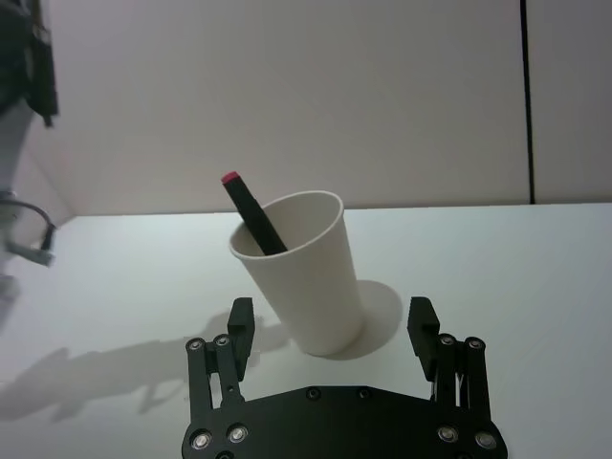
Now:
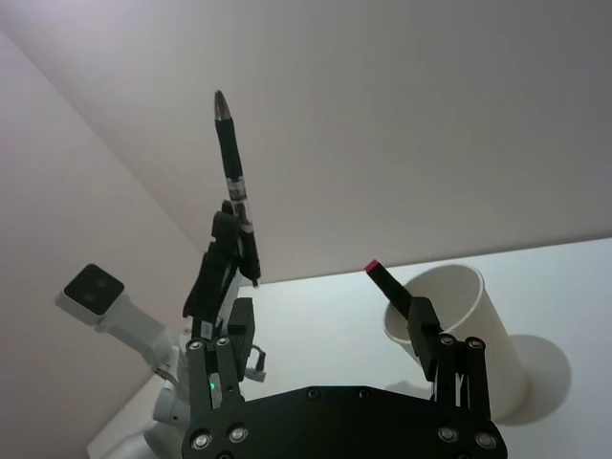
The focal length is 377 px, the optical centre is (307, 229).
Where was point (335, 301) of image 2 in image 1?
[189, 239]
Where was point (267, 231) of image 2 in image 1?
[123, 153]
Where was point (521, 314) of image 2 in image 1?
[370, 262]
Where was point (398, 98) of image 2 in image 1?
[295, 16]
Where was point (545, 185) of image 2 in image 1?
[414, 144]
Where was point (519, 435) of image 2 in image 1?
[347, 367]
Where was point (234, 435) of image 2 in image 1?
on the gripper
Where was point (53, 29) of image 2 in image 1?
out of view
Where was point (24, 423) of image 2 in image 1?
out of view
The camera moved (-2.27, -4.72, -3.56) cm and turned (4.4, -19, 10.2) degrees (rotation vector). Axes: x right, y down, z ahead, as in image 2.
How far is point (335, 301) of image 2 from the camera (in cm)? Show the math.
Match in image 1: (189, 239)
Lens distortion: small
Corrected for the turn = (189, 239) rotated by (-4.4, 19, -10.2) degrees = (323, 276)
Parallax in y = 276 - 301 = -25 px
Pixels from centre = 276 - 229 = 47 px
Depth = (focal length * move down - pixels from centre * move ahead) / parallax = (377 * (-4.72) - 47 * (-3.56)) / (-25) = (-1779.44 - (-167.32)) / (-25) = -1612.12 / (-25) = 64.5 cm
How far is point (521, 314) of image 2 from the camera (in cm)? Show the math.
Match in image 1: (370, 262)
Lens distortion: small
Corrected for the turn = (370, 262) rotated by (-4.4, 19, -10.2) degrees = (521, 272)
Parallax in y = 272 - 314 = -42 px
Pixels from centre = 272 - 229 = 43 px
Depth = (focal length * move down - pixels from centre * move ahead) / parallax = (377 * (-4.72) - 43 * (-3.56)) / (-42) = (-1779.44 - (-153.08)) / (-42) = -1626.36 / (-42) = 38.7 cm
